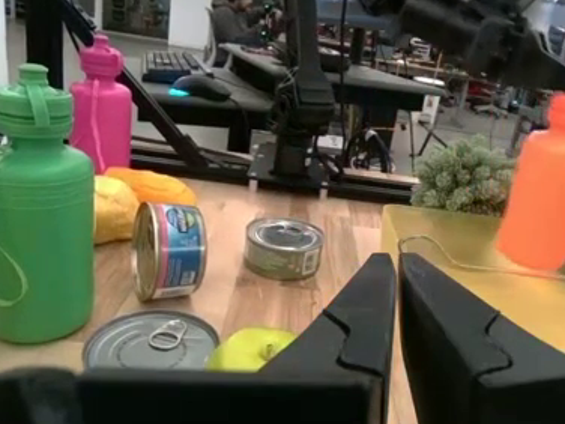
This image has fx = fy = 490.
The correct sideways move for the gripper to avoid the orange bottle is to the left.
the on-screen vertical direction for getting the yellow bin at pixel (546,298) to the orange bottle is up
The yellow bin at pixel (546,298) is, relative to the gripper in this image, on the right.
